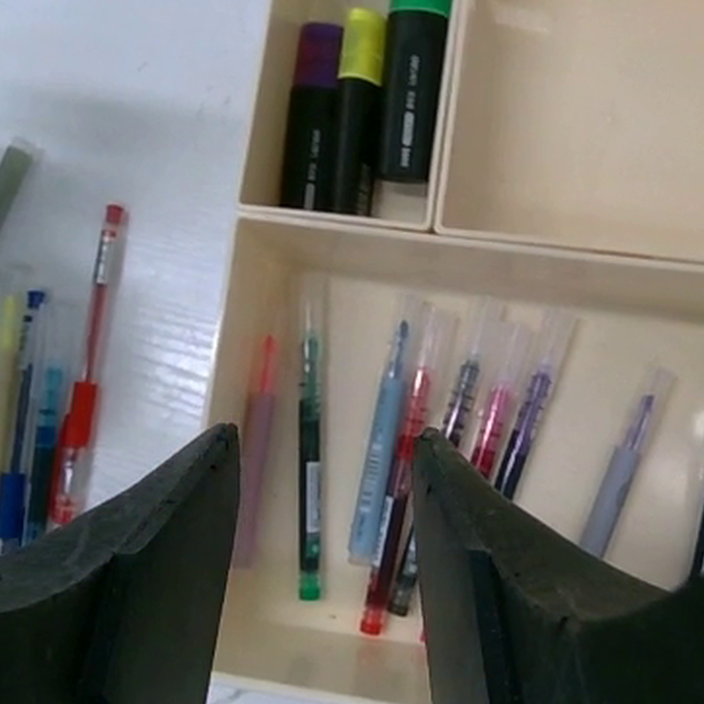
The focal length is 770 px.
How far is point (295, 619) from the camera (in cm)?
32.8
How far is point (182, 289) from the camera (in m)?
0.355
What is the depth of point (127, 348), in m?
0.353
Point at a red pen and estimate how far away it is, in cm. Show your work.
Location: (437, 336)
Edges: (366, 632), (443, 313)
Span in pixels = √((443 - 366)² + (632 - 313)²) = 328 px
Physical span ≈ 14.0 cm
Depth = focal length × physical span / span in pixels = 770 × 14.0 / 328 = 32.9 cm
